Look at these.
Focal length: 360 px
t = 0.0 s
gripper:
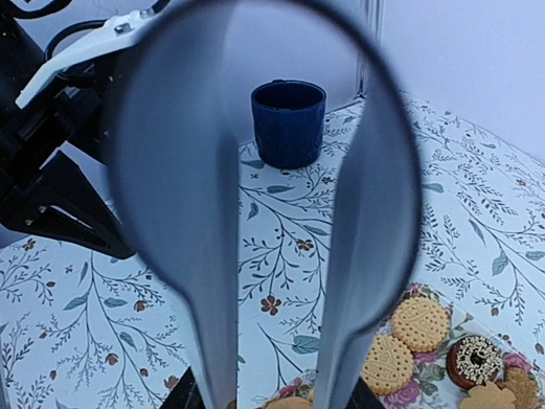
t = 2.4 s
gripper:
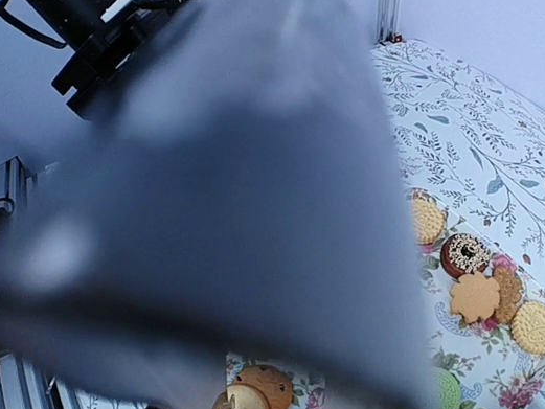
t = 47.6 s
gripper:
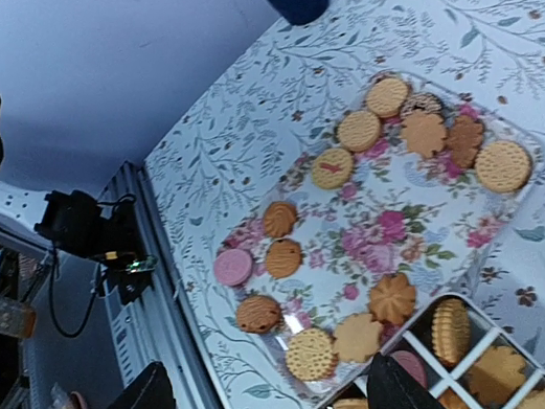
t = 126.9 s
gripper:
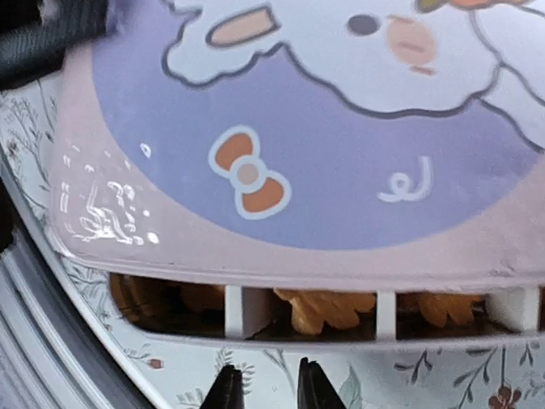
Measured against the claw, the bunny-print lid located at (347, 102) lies right.
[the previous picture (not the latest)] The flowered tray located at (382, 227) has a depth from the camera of 307 millimetres.
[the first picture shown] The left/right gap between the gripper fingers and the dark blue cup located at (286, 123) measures 25 millimetres right.
